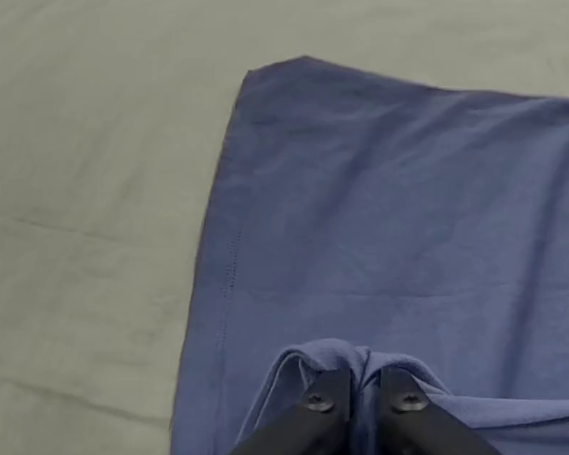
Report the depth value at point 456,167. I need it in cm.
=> Approximately 23 centimeters
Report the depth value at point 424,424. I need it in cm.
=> Approximately 8 centimeters
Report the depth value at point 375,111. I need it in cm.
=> Approximately 24 centimeters
